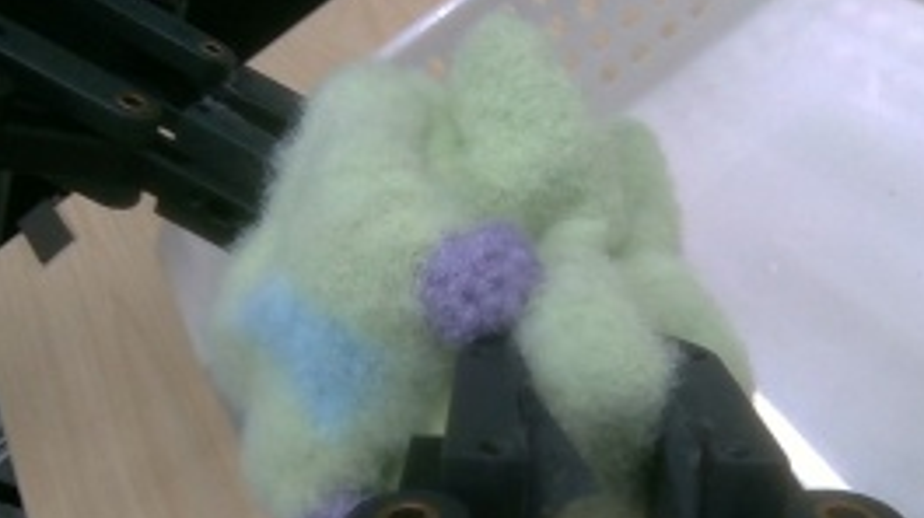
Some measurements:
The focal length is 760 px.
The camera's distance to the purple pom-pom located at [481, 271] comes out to 8.7 centimeters.
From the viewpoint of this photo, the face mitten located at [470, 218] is 9.4 centimeters away.
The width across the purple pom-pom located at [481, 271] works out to 1.4 centimeters.
